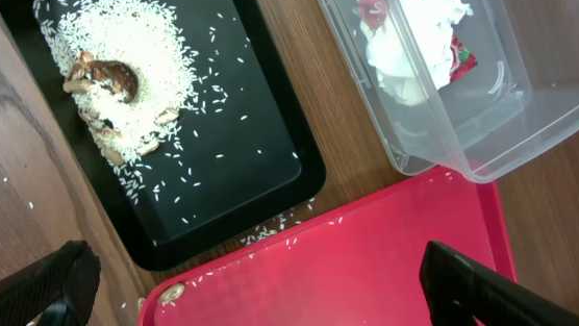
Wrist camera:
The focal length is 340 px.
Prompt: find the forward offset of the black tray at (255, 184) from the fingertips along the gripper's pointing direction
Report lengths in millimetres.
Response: 214 mm

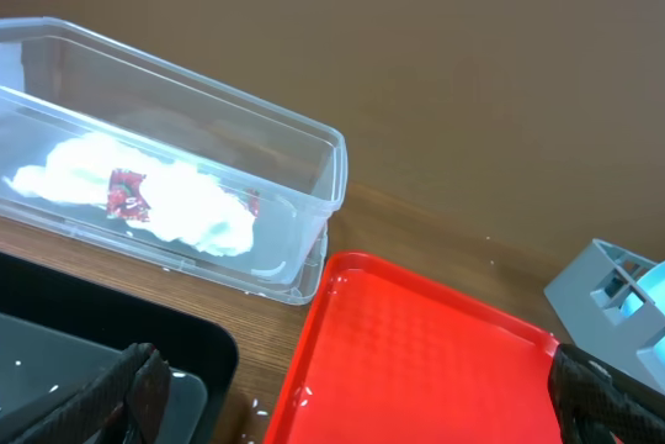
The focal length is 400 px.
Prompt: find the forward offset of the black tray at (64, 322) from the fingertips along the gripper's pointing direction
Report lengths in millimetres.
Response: 123 mm

